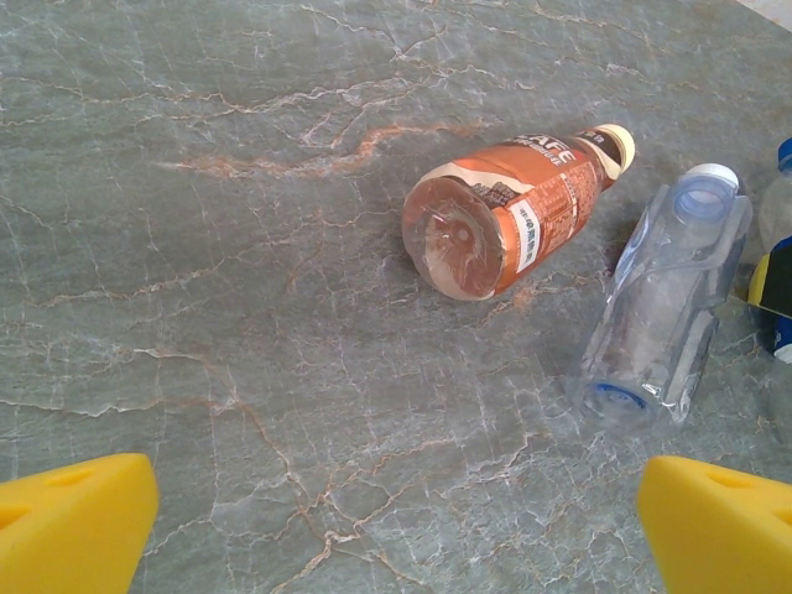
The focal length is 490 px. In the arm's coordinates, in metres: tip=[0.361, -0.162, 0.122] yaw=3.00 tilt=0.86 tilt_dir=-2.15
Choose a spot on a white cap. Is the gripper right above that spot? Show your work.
White cap: at (713, 170)
Spot straight below the gripper: (274, 466)
Gap right in the picture ≈ 0.246 m
Gap up in the picture ≈ 0.166 m
Picture right, in the arm's axes = (cos(yaw), sin(yaw)) = (cos(3.00), sin(3.00)) = (-0.990, 0.141)
Picture up, in the arm's axes = (-sin(yaw), cos(yaw)) = (-0.141, -0.990)
Move = gap right × picture right + gap up × picture up = 0.246 × (-0.990, 0.141) + 0.166 × (-0.141, -0.990) = (-0.267, -0.130) m
Target = tip + move = (0.361, -0.162) + (-0.267, -0.130) = (0.094, -0.292) m
Distance to move = √((-0.267)² + (-0.130)²) = 0.297 m
Lined up (within 0.02 m)? 0.297 ≥ 0.02, so no
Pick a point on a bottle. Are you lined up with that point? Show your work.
Bottle: at (488, 213)
Spot straight below the gripper: (274, 466)
Gap right in the picture ≈ 0.061 m
Gap up in the picture ≈ 0.090 m
Picture right, in the arm's axes = (cos(yaw), sin(yaw)) = (cos(3.00), sin(3.00)) = (-0.990, 0.141)
Picture up, in the arm's axes = (-sin(yaw), cos(yaw)) = (-0.141, -0.990)
Move = gap right × picture right + gap up × picture up = 0.061 × (-0.990, 0.141) + 0.090 × (-0.141, -0.990) = (-0.073, -0.080) m
Target = tip + move = (0.361, -0.162) + (-0.073, -0.080) = (0.288, -0.242) m
Distance to move = √((-0.073)² + (-0.080)²) = 0.108 m
Lined up (within 0.02 m)? 0.108 ≥ 0.02, so no
